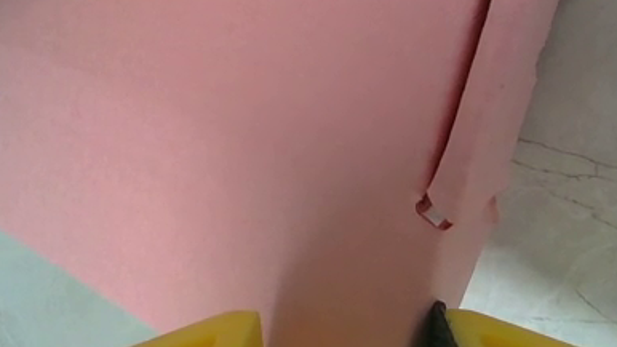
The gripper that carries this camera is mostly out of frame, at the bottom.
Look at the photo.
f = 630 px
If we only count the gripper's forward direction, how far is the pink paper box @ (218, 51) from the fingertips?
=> 0.025m forward.
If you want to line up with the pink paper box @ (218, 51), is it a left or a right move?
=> The answer is left.
